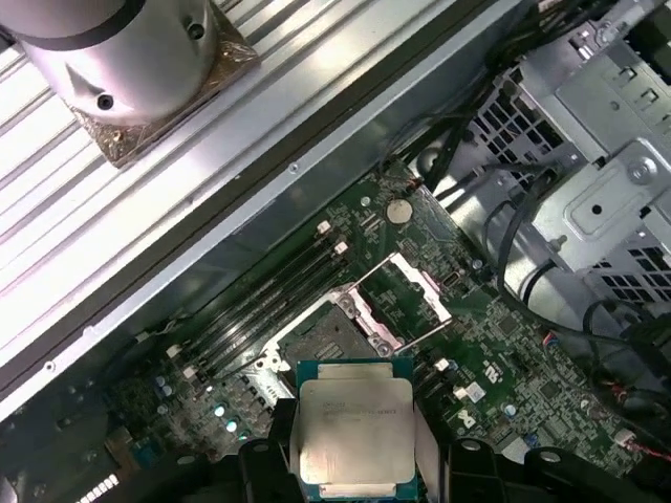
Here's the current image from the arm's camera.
From where this photo was taken, how far away is pixel (299, 312)?
=> approximately 32.6 cm
From where this photo was taken, how far away is pixel (225, 162)?
=> approximately 36.0 cm
From where this photo was taken, how far away is pixel (464, 263)?
=> approximately 32.8 cm
From where this photo was taken, how far away is pixel (416, 105)?
=> approximately 26.3 cm
From where this photo was taken, how far away is pixel (554, 219)?
=> approximately 24.8 cm
From where this photo was taken, how far away is pixel (226, 312)?
=> approximately 32.7 cm
What is the Euclidean distance between pixel (226, 312) and pixel (416, 105)?
=> approximately 20.6 cm
Camera distance of pixel (84, 409)?
=> approximately 26.2 cm
